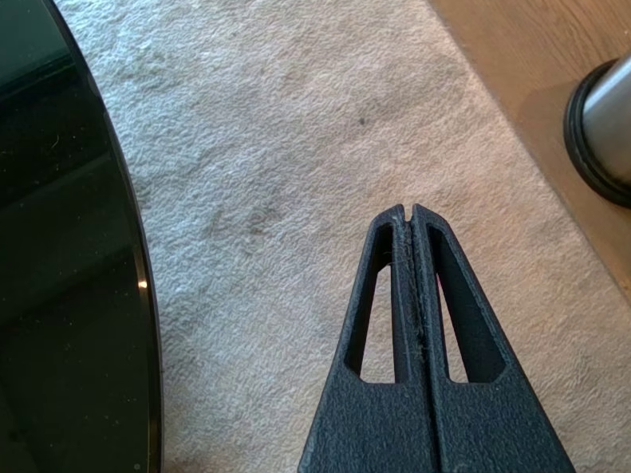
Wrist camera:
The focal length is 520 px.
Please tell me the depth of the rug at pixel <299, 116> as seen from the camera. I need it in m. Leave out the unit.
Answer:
0.745
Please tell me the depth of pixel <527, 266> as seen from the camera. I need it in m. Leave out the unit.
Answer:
0.683
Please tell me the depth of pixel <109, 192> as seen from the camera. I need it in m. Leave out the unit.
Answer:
0.266
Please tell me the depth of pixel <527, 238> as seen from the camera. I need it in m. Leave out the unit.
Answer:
0.692
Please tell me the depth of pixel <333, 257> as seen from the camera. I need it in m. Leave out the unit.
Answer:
0.698
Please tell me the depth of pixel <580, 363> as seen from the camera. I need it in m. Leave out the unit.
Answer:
0.651
